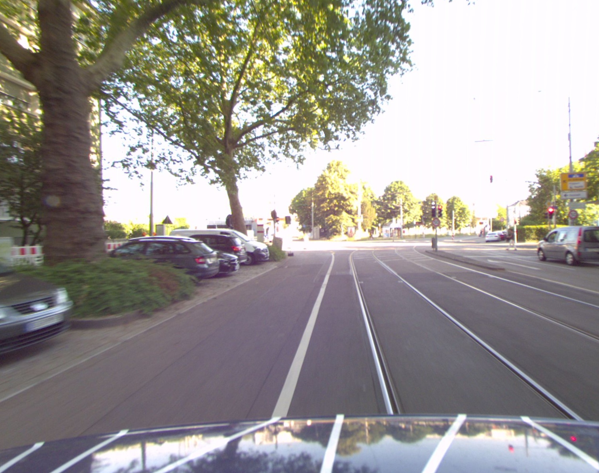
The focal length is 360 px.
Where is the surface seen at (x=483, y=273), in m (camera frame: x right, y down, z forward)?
(7.26, 1.46, 13.27)

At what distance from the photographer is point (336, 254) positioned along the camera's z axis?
26.1 metres

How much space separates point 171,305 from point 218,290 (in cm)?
292

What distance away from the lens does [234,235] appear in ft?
62.4

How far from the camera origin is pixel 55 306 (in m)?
5.79

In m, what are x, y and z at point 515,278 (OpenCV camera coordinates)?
(8.11, 1.55, 12.53)

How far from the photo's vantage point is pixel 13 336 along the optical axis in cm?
485

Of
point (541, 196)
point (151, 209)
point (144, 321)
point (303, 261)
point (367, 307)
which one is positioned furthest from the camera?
point (541, 196)

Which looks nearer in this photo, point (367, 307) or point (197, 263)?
point (367, 307)

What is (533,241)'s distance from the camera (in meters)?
39.7

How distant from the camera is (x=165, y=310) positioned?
832cm

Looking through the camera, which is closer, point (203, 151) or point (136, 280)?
point (136, 280)

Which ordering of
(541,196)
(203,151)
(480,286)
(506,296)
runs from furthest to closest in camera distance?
(541,196) → (203,151) → (480,286) → (506,296)

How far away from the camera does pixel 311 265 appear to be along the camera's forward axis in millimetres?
18504

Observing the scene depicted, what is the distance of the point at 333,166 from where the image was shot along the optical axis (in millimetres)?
66658

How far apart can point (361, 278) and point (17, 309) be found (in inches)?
398

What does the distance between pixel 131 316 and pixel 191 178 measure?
16.2 meters

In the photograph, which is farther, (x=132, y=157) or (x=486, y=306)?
(x=132, y=157)

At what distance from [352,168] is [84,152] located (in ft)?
206

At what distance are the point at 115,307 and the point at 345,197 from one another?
196ft

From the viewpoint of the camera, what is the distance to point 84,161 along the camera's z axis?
8.43 metres

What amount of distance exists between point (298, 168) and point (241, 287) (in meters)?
18.6

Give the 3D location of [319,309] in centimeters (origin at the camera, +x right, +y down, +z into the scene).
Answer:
(49, 158, 779)
